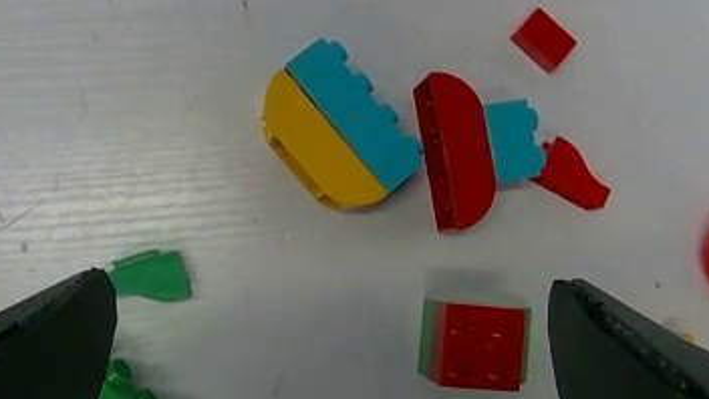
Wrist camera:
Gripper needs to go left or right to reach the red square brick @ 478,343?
right
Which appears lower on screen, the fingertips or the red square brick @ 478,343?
the red square brick @ 478,343
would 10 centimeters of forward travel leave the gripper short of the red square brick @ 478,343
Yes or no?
no
